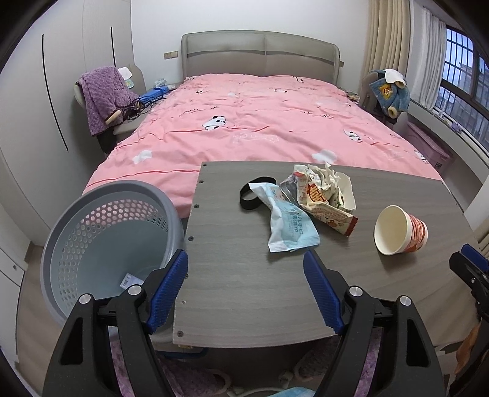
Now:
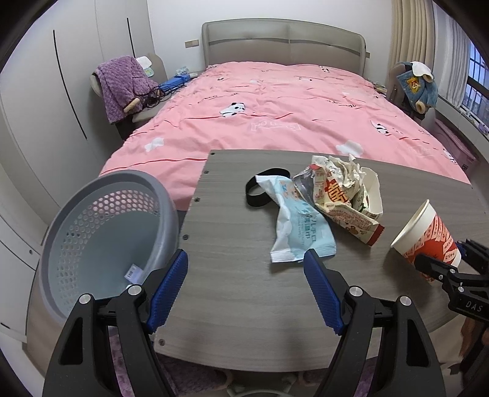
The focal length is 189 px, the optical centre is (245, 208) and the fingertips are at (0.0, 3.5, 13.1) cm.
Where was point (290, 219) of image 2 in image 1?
[281, 216]
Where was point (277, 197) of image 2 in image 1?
[269, 200]
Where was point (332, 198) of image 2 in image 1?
[313, 199]
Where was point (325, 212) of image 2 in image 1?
[308, 210]
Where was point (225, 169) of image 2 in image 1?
[218, 178]
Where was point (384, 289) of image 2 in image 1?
[362, 272]
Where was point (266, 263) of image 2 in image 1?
[264, 255]
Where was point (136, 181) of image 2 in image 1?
[135, 190]
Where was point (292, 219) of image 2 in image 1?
[283, 216]
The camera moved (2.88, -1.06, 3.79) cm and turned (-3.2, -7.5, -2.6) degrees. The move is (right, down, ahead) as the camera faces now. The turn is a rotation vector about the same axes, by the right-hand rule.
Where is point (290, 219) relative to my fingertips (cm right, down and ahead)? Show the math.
Match in image 1: (281, 216)
Lens distortion: small
With the camera's turn undone = (281, 216) rotated by (3.2, 7.5, 2.6) degrees = (307, 208)
Disparity in x = 307 - 290 = 17 px
Pixels from centre = 307 - 245 = 62 px
Depth = (focal length · move right - pixels from centre · move ahead) / disparity = (189 · 2.88 - 62 · 3.79) / 17 = (544.32 - 234.98) / 17 = 309.34 / 17 = 18.2 cm
Right of the camera = (x - centre x) · depth / focal length = (290 - 245) · 18.2 / 189 = 4.3 cm
Down from the camera = (y - centre y) · depth / focal length = (219 - 208) · 18.2 / 189 = 1.1 cm
From the fingertips = (right, down, depth) - fingertips = (4.3, 1.1, 18.2) - (0.0, 3.5, 13.1) = (4.3, -2.4, 5.1) cm
Between the fingers? no
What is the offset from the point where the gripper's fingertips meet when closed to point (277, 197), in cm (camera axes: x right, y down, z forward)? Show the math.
Match in image 1: (269, 200)
Lens distortion: small
With the camera's turn undone = (269, 200) rotated by (3.2, 7.5, 2.6) degrees = (295, 191)
Disparity in x = 295 - 277 = 18 px
Pixels from centre = 295 - 245 = 50 px
Depth = (focal length · move right - pixels from centre · move ahead) / disparity = (189 · 2.88 - 50 · 3.79) / 18 = (544.32 - 189.5) / 18 = 354.82 / 18 = 19.7 cm
Right of the camera = (x - centre x) · depth / focal length = (277 - 245) · 19.7 / 189 = 3.3 cm
Down from the camera = (y - centre y) · depth / focal length = (197 - 208) · 19.7 / 189 = -1.1 cm
From the fingertips = (right, down, depth) - fingertips = (3.3, -1.1, 19.7) - (0.0, 3.5, 13.1) = (3.3, -4.6, 6.6) cm
Between the fingers? no
